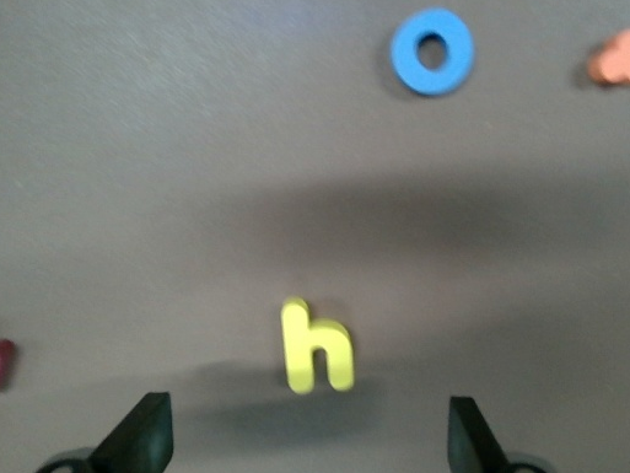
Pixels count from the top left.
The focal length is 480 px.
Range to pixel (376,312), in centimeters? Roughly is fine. Around 17 centimeters
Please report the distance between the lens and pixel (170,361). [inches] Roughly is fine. Around 7 inches
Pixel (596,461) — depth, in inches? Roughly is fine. Around 7 inches
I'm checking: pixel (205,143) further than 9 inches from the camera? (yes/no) No
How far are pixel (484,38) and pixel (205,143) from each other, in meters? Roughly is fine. Around 0.10 meters
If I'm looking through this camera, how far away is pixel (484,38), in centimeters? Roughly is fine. Around 15 centimeters
